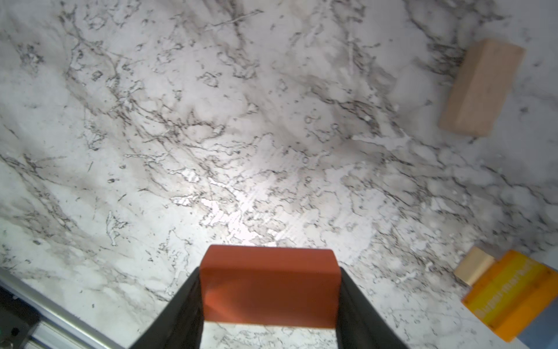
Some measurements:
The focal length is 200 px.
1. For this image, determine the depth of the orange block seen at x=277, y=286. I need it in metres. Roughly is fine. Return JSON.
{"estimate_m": 0.08}
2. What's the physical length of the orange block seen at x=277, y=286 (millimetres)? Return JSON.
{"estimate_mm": 59}
